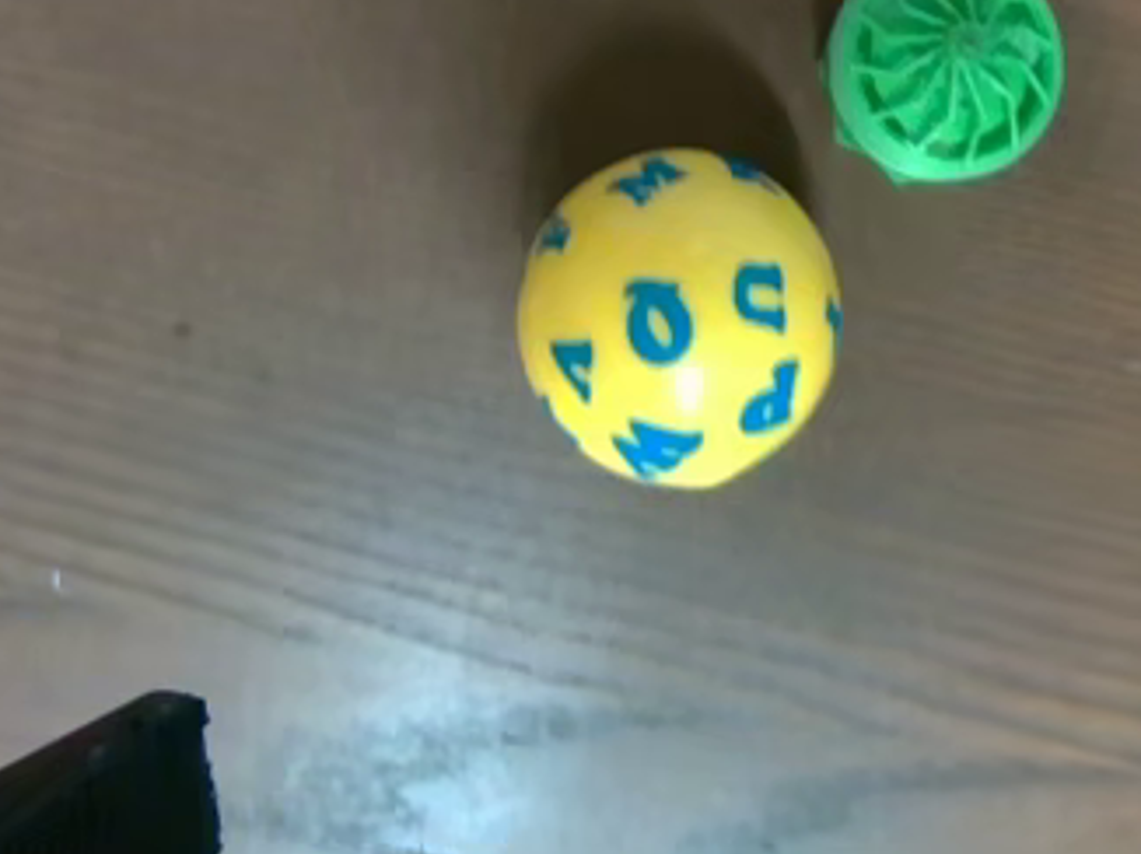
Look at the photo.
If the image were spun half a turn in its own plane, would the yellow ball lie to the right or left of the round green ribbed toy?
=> Right.
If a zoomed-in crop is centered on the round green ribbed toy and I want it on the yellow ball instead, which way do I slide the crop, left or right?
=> Left.
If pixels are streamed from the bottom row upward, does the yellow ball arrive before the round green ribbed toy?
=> Yes.
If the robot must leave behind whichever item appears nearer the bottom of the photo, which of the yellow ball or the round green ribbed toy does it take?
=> The round green ribbed toy.
